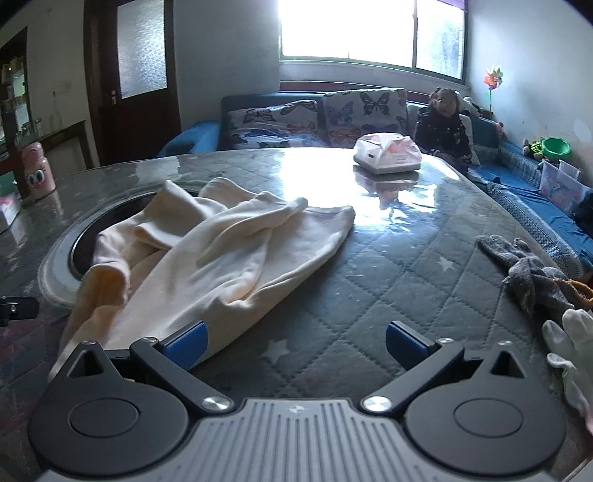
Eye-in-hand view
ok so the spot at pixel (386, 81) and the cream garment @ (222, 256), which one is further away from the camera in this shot spot at pixel (386, 81)
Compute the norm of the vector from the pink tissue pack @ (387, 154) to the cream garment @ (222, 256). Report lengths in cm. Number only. 36.3
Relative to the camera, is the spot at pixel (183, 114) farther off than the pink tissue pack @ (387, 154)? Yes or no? yes
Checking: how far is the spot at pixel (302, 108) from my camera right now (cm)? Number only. 164.0
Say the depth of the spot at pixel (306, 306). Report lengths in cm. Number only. 22.7
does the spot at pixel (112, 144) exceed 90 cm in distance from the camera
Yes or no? yes
